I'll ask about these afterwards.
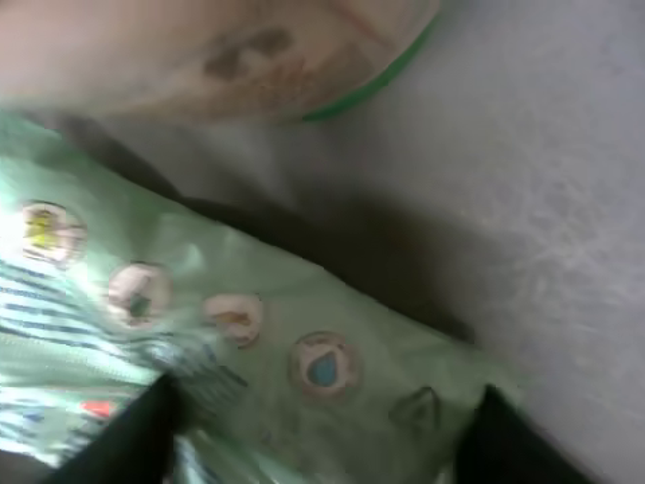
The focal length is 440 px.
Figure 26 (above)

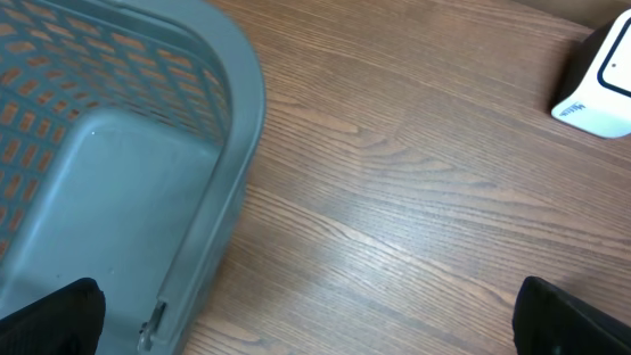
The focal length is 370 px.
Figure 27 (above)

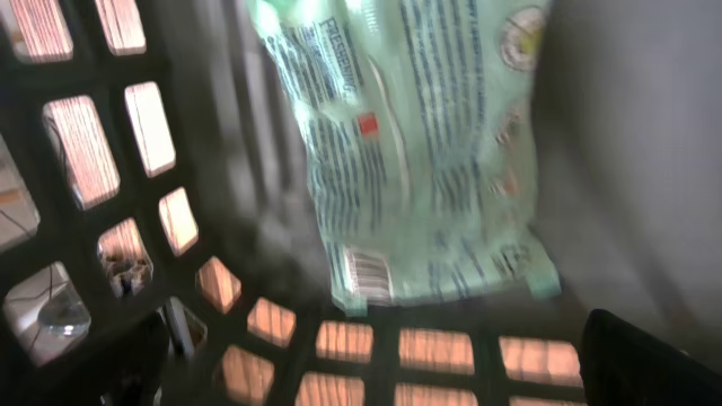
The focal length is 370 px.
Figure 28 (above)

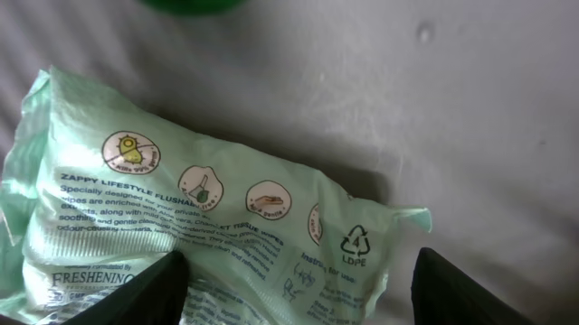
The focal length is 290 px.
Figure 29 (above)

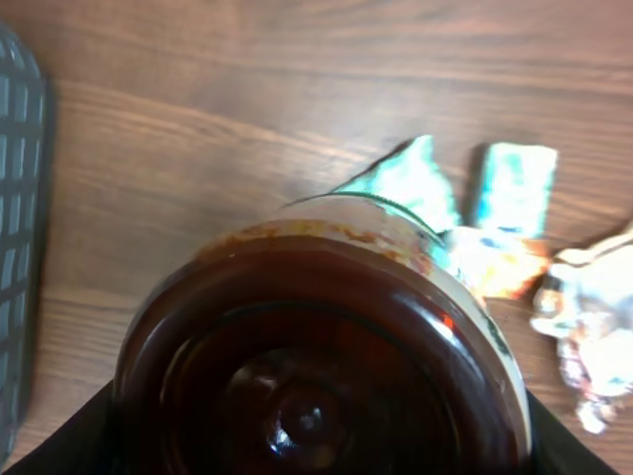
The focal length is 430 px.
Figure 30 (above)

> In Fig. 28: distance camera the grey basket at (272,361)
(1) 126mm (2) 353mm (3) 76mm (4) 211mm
(1)
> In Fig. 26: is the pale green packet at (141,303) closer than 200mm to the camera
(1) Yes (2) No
(1)
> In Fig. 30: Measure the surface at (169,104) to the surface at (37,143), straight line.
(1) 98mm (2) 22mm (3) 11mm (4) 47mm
(1)
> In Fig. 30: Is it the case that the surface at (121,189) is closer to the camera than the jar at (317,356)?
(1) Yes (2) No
(2)
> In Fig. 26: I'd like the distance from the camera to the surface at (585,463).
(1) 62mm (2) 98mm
(2)
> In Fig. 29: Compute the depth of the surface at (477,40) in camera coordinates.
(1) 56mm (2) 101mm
(2)
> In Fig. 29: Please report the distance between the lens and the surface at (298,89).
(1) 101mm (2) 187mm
(1)
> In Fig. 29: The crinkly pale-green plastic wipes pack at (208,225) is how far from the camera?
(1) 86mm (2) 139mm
(1)
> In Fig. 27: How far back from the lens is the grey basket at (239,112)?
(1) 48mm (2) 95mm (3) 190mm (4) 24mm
(3)
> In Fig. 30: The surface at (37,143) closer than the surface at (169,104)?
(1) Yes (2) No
(1)
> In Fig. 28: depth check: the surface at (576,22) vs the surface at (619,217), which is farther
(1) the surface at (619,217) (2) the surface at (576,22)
(1)
